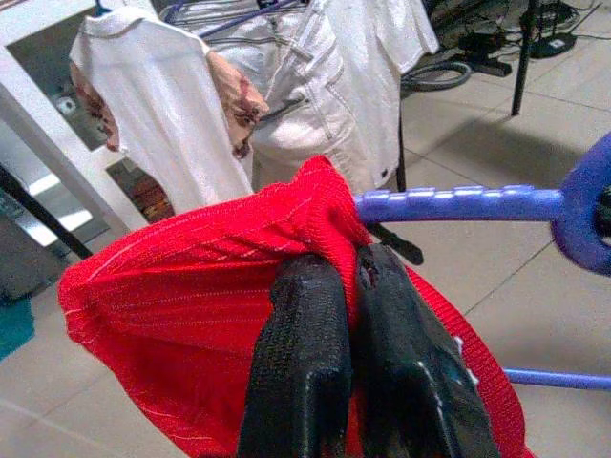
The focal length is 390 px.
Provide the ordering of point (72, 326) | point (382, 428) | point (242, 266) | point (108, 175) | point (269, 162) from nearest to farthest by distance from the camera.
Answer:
point (382, 428) → point (242, 266) → point (72, 326) → point (269, 162) → point (108, 175)

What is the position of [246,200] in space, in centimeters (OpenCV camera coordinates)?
(-1.6, -0.8, 9.8)

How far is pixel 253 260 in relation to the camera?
93mm

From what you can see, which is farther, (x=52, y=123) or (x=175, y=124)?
(x=52, y=123)

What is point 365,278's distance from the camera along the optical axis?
74 millimetres

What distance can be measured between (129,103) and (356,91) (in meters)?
0.469

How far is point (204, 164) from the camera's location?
2.481ft

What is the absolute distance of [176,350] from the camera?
0.141 meters

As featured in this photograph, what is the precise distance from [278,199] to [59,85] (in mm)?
1186

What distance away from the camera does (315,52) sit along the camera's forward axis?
0.689 metres

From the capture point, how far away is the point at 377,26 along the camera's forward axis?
79.5 centimetres

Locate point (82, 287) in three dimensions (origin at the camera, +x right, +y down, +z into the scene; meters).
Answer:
(-0.073, 0.018, 0.124)

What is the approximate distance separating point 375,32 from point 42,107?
84.2 centimetres

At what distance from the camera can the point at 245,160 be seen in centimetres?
75.6

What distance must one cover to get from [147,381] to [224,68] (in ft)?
1.874

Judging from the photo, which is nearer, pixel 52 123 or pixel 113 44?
pixel 113 44

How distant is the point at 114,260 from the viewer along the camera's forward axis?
0.118 meters

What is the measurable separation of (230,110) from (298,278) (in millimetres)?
656

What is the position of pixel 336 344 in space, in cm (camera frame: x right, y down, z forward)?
(0.4, 1.8, 6.1)

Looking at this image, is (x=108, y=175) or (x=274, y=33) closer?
(x=274, y=33)

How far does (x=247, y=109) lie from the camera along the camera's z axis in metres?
0.656

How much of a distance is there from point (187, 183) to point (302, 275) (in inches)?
31.16

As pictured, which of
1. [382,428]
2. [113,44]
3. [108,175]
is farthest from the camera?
[108,175]
